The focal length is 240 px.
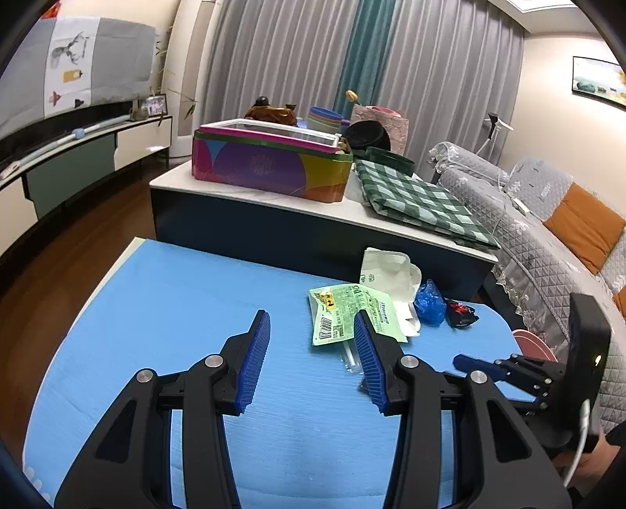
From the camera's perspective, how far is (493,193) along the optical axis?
1.089 meters

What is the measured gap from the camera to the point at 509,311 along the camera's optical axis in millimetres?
717

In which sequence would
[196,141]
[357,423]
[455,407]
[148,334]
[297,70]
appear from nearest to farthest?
[455,407]
[357,423]
[148,334]
[196,141]
[297,70]

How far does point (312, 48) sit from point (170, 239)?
6.667 feet

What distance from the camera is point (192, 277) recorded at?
0.304m

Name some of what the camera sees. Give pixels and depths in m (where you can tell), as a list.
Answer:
- green checked cloth (423, 200)
- blue mat (164, 298): 0.263 m
- white plastic bag (385, 270): 0.336 m
- clear straw wrapper (352, 358)
- low table (274, 200): 0.320 m
- green snack wrapper (340, 313): 0.285 m

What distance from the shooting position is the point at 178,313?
252 mm

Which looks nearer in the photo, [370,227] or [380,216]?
[370,227]

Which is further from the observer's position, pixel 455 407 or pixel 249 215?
pixel 249 215

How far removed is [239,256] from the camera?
357 mm

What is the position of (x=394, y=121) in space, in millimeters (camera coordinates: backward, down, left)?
(-718, -467, -284)

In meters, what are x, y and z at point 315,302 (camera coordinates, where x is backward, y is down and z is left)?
(-0.291, 0.057, -0.003)

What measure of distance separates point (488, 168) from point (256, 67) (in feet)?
6.796

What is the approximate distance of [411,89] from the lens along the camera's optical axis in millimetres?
1604

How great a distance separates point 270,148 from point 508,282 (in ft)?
3.301

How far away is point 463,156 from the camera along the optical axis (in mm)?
1410

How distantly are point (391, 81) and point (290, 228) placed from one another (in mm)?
2036

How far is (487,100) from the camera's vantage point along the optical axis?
1.488 meters
